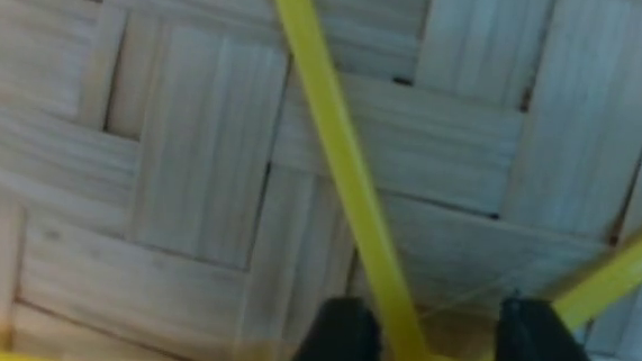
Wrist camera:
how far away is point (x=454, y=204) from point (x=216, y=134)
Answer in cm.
3.1 centimeters
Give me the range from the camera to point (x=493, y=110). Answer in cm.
12.2 centimeters
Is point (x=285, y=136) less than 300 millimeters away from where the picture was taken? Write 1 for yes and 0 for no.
1
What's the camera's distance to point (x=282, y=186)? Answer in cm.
12.8 centimeters
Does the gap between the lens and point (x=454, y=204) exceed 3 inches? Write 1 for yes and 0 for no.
1
